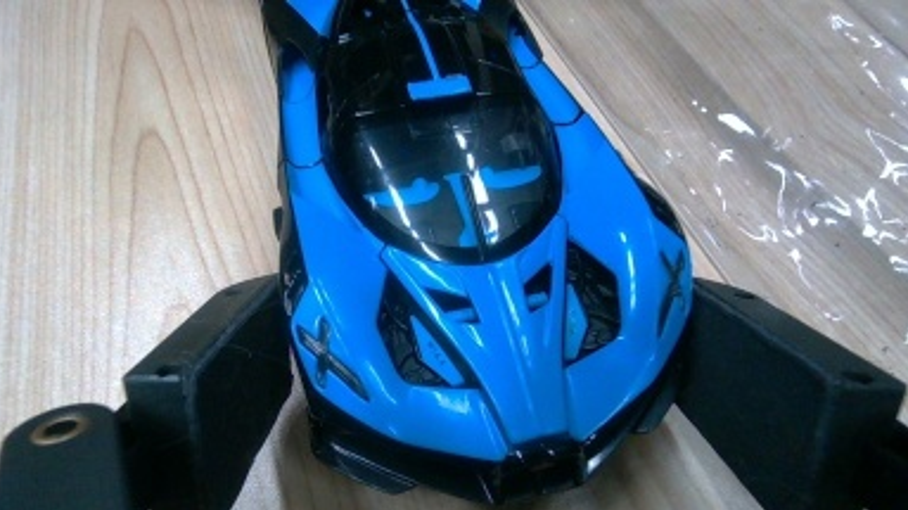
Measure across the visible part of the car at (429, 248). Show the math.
True span ≈ 6.3 cm
Edges: (280, 258), (680, 232)
Span in pixels = √((680 - 280)² + (258 - 232)²) = 401 px
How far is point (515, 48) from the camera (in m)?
0.097
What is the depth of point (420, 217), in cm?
7.6
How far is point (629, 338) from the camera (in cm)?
7.4
